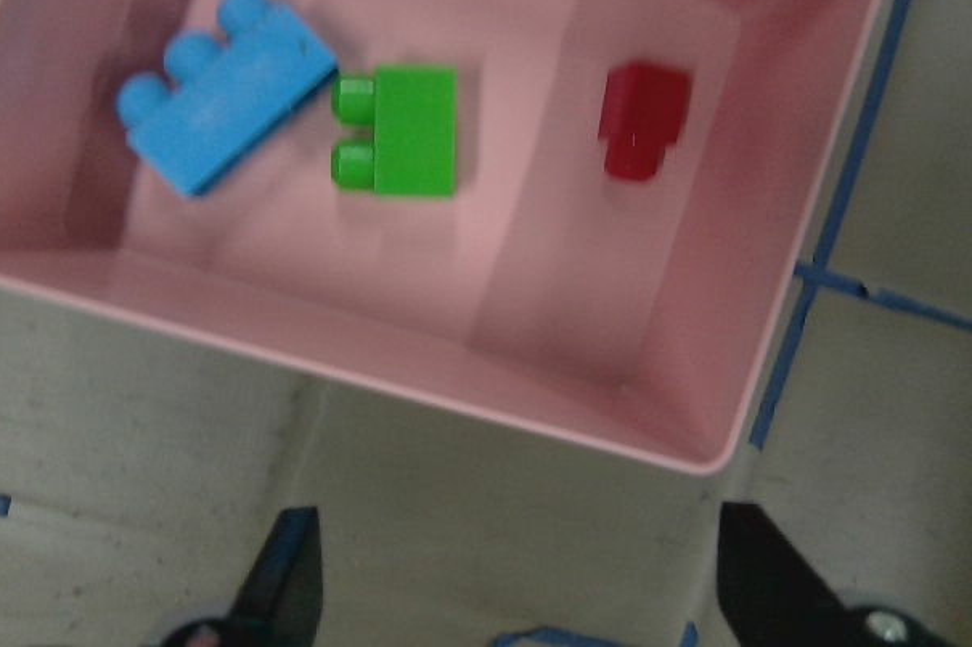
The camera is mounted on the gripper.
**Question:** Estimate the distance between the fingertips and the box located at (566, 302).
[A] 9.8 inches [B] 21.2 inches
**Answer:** A

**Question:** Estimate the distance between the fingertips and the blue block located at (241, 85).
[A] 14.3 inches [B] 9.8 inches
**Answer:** B

